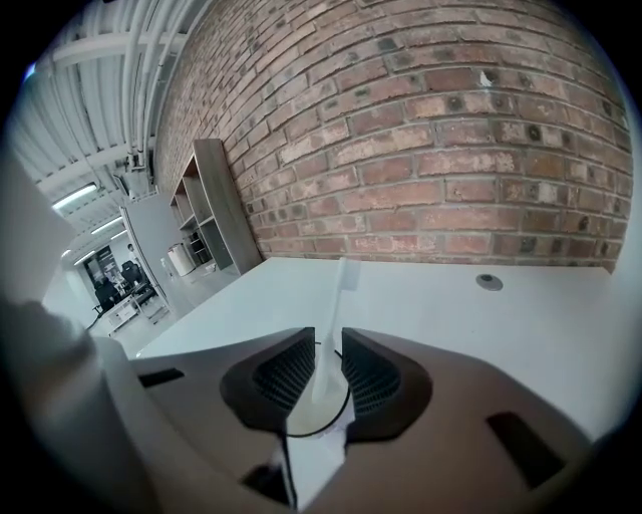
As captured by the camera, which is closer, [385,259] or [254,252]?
[385,259]

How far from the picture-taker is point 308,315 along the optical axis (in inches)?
11.68

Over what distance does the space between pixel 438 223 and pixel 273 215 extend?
50.0cm

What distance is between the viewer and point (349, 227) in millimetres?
394

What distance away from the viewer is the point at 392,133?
238mm

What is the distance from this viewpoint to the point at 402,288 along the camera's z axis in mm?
289

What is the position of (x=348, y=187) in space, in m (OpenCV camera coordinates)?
(0.056, -0.168, 0.343)

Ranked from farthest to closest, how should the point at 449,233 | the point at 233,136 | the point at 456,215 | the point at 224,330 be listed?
1. the point at 233,136
2. the point at 224,330
3. the point at 449,233
4. the point at 456,215

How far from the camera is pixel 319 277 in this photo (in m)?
0.408

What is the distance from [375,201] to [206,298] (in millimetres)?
656

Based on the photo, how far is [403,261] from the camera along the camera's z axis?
0.359 metres

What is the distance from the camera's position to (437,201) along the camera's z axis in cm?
25.8

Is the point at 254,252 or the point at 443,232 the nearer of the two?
the point at 443,232

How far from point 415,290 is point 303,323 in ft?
0.755

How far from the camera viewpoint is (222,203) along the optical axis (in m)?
0.517

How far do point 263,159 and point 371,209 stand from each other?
382 mm

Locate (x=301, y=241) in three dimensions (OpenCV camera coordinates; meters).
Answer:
(-0.080, -0.055, 0.510)
